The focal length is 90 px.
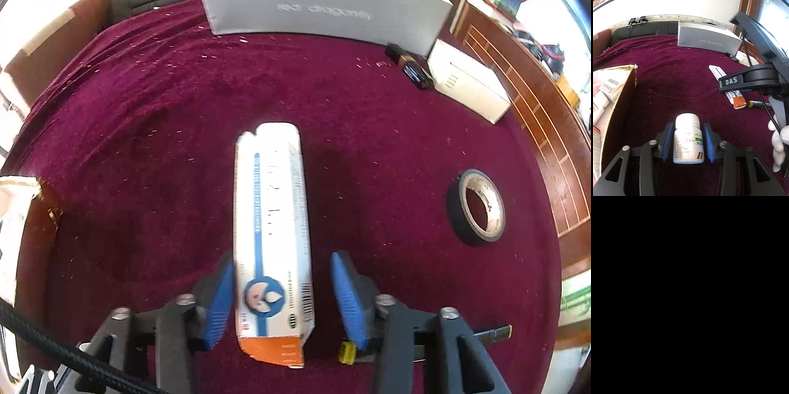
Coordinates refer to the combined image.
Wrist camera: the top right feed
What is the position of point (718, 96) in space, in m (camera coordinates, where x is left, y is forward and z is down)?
(-0.055, 0.180, -0.003)

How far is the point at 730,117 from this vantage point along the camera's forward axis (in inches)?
5.92

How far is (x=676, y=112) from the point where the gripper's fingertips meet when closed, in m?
0.03

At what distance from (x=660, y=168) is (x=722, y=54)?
1.468 feet

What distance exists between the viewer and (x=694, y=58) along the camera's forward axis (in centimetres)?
28.2

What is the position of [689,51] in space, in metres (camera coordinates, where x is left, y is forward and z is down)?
(0.003, 0.325, -0.180)

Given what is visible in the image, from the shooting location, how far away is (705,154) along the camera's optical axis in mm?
101

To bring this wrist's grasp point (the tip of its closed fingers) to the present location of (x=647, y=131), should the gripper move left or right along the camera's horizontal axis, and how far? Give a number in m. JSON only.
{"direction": "left", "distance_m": 0.053}

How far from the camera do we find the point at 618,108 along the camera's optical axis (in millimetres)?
90

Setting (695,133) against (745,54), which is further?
(745,54)

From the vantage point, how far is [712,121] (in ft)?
0.46

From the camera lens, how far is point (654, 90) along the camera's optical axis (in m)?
0.16

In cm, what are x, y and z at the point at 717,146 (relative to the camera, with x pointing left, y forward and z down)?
(-2.4, 7.2, 4.2)

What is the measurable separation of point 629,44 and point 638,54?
18.8 centimetres

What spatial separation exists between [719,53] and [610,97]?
421 mm

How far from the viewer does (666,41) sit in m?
0.37

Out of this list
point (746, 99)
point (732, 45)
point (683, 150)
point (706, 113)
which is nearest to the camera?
point (683, 150)

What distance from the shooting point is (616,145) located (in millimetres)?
74

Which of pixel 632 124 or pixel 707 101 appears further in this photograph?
pixel 707 101

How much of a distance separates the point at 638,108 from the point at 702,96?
0.12 m

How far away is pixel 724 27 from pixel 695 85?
5.842 ft

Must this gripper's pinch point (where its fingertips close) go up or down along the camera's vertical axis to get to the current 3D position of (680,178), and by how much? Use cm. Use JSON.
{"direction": "down", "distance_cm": 5.4}

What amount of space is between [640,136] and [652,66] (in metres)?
0.18

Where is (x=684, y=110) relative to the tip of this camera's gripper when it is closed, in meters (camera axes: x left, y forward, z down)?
(0.004, 0.017, -0.021)

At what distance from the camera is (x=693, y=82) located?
0.651ft

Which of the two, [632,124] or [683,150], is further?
[632,124]

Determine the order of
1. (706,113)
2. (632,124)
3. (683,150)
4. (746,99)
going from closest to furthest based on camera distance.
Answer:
(683,150) → (632,124) → (706,113) → (746,99)
